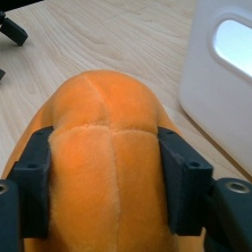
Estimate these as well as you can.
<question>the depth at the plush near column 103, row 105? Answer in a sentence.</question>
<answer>From where the picture was taken, the plush near column 103, row 105 is about 0.088m away.</answer>
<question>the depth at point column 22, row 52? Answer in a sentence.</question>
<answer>From where the picture was taken, point column 22, row 52 is about 0.351m away.</answer>
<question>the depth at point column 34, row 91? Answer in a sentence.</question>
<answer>From where the picture was taken, point column 34, row 91 is about 0.293m away.</answer>
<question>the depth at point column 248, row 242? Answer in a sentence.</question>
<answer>From where the picture was taken, point column 248, row 242 is about 0.054m away.</answer>
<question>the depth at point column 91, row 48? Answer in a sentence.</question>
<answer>From where the picture was taken, point column 91, row 48 is about 0.357m away.</answer>
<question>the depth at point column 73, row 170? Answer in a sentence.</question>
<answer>From where the picture was taken, point column 73, row 170 is about 0.076m away.</answer>
